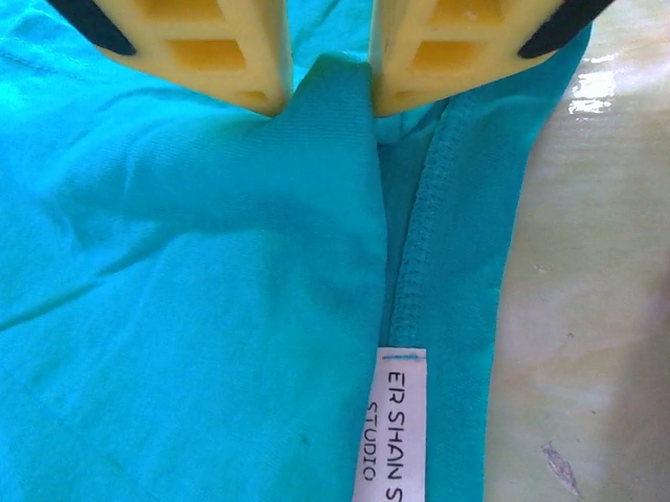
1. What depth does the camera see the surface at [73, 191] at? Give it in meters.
approximately 0.122 meters
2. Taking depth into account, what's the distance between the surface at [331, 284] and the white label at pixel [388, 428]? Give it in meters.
approximately 0.034 meters
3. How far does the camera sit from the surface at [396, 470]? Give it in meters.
approximately 0.086 meters
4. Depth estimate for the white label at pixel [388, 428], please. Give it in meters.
approximately 0.089 meters
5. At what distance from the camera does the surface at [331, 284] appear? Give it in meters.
approximately 0.095 meters
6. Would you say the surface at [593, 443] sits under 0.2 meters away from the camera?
yes
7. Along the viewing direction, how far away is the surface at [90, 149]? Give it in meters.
approximately 0.120 meters
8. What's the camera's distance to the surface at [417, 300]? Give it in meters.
approximately 0.094 meters
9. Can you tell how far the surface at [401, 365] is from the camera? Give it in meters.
approximately 0.091 meters
